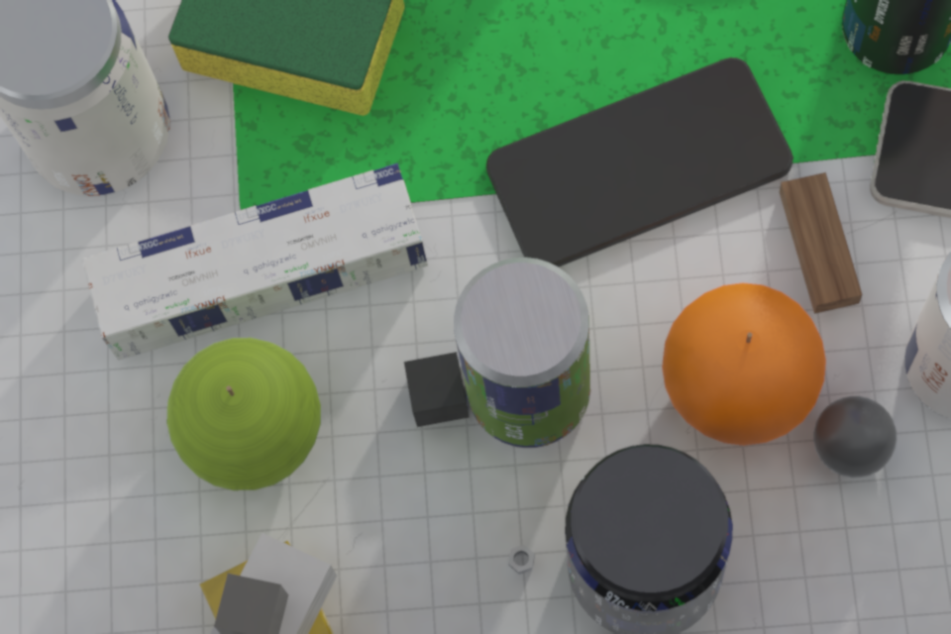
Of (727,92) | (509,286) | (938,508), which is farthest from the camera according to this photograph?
(727,92)

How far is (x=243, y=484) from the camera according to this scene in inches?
41.99

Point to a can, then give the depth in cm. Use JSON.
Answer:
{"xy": [524, 351], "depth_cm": 99.8}

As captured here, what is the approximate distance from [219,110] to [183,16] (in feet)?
0.193

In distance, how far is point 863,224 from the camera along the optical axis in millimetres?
1138

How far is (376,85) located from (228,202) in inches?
4.21

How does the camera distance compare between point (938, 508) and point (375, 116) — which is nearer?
point (938, 508)

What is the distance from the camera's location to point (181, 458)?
3.517 feet

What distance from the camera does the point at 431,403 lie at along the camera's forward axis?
109.0cm

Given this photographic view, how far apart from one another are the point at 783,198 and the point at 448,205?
18.5cm

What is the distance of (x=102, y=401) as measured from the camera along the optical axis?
113.1cm

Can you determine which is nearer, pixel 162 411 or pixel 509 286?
pixel 509 286

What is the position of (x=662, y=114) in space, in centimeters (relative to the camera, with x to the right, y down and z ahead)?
(10.4, -11.3, 115.5)

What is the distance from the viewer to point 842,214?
1.141 metres

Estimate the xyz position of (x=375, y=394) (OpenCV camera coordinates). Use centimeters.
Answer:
(-5.4, 4.2, 112.3)

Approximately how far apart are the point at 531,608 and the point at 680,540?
12.9 centimetres

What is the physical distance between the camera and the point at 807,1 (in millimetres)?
1181

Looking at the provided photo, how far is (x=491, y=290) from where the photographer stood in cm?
100.9
